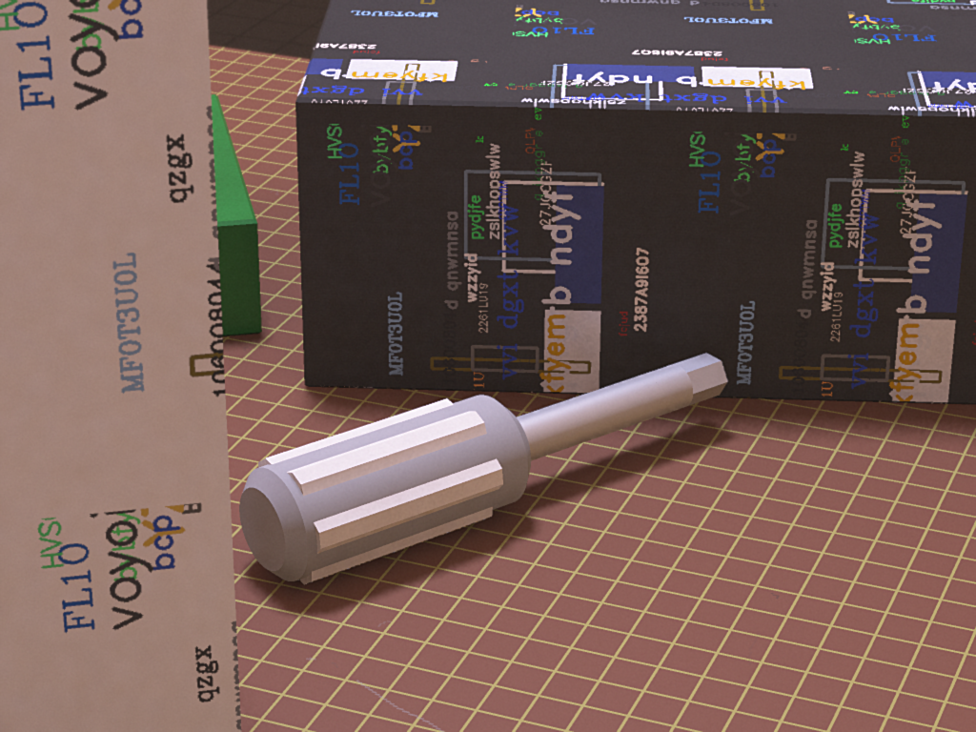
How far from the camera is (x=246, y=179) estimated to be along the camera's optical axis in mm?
662

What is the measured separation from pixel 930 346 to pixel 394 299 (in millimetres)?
115

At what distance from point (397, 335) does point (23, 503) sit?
0.648ft

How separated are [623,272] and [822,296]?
42 millimetres

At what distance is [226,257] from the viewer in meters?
0.568

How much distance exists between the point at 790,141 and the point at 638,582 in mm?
103

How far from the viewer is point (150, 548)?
14.34 inches

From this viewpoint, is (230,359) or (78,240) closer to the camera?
(78,240)

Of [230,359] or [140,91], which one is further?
[230,359]

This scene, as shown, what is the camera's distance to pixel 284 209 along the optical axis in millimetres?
644

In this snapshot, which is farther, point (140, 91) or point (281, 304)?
point (281, 304)

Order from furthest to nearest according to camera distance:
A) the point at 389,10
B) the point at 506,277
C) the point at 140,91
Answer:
the point at 389,10 > the point at 506,277 > the point at 140,91

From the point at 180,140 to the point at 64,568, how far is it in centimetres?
6.7

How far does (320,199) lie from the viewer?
1.751 ft

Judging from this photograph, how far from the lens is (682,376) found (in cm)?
52.4

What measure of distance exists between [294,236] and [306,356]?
0.084m

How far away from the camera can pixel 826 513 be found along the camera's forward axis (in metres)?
0.505

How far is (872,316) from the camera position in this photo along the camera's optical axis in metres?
0.539

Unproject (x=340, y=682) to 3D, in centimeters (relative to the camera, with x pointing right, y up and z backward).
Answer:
(-2.6, -5.6, -45.0)

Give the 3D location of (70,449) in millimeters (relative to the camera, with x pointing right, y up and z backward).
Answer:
(-59, -12, -355)

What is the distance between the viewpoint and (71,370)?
13.76 inches

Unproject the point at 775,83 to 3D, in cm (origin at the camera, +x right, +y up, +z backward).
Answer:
(6.0, 5.9, -53.3)

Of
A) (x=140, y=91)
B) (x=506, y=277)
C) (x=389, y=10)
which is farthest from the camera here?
(x=389, y=10)
